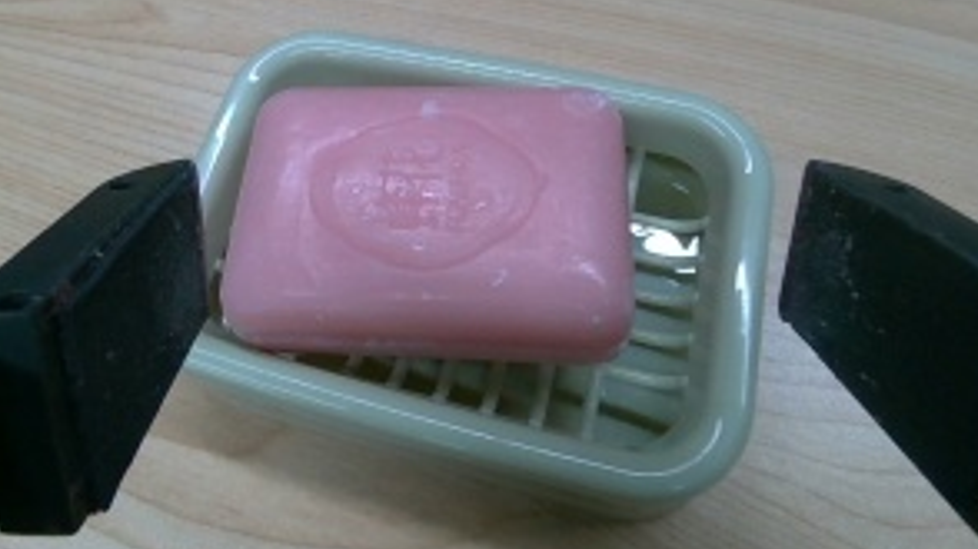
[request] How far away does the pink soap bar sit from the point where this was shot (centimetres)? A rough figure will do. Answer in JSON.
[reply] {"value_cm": 13}
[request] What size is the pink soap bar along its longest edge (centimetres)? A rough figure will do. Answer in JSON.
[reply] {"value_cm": 7}
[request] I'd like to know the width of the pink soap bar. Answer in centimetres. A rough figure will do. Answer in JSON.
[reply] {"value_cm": 5}
